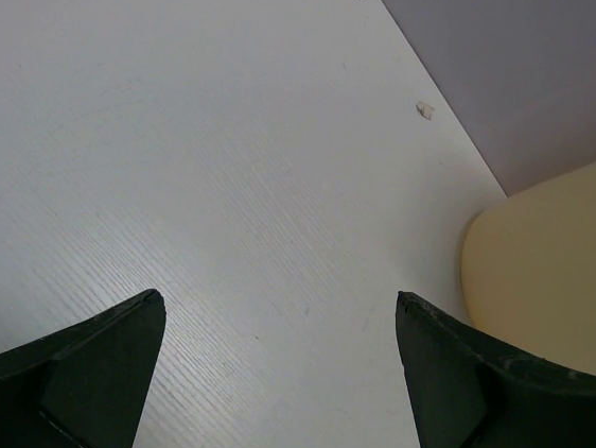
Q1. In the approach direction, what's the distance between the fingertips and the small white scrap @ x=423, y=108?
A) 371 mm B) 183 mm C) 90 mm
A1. A) 371 mm

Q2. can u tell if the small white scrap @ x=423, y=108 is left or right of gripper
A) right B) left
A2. A) right

